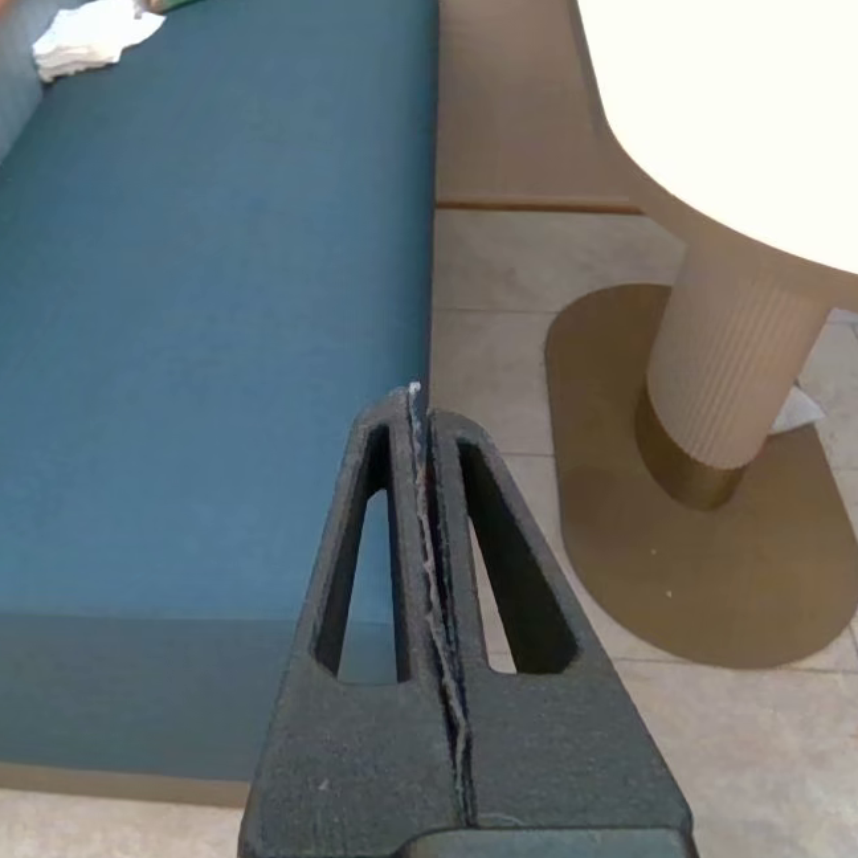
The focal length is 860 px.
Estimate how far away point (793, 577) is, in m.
1.130
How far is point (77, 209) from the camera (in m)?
0.938
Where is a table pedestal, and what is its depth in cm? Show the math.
Location: (706, 522)
Opposite edges: (676, 287), (728, 665)
Span in pixels = sqrt((728 - 676)**2 + (665 - 287)**2) = 382 px
Real span ~ 47.8 cm
Depth = focal length * real span / span in pixels = 860 * 47.8 / 382 = 107.6 cm
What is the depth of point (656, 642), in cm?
107.5
